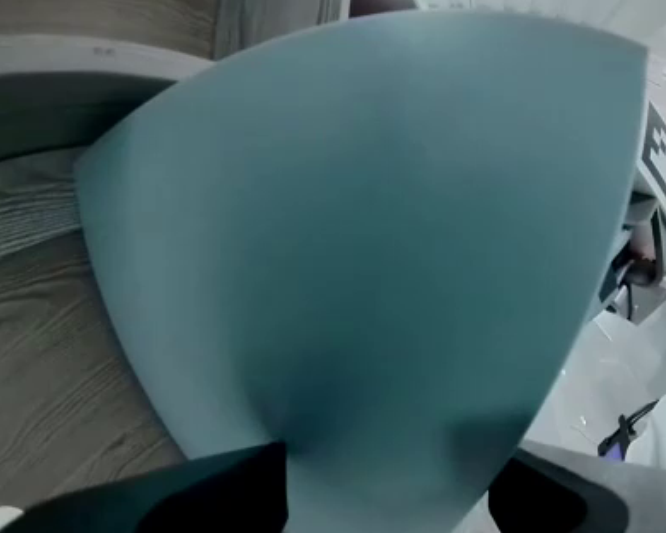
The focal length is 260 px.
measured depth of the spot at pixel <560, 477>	4cm
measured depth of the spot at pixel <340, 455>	9cm
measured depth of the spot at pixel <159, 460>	19cm
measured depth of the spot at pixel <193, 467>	7cm
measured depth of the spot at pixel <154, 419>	20cm
